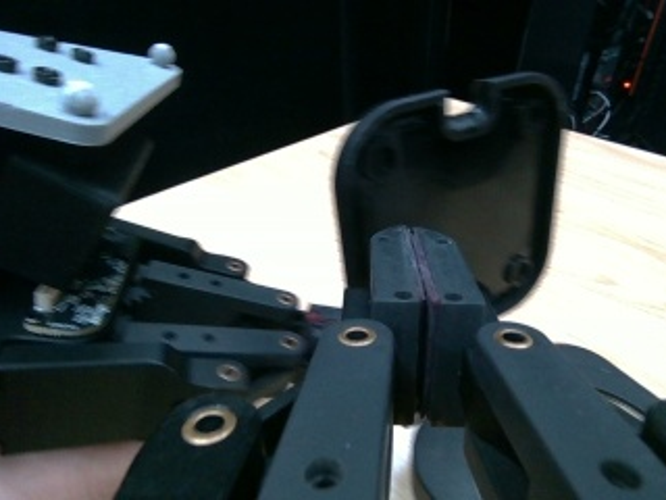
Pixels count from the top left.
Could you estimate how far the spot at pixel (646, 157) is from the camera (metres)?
About 0.424 metres.
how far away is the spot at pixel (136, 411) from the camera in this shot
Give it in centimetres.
About 9.5 centimetres.
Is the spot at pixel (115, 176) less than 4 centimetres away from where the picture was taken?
No.
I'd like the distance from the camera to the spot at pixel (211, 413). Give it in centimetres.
About 6.9 centimetres.
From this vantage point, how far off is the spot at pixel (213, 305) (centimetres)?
About 13.3 centimetres.
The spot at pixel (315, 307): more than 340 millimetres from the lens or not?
No.
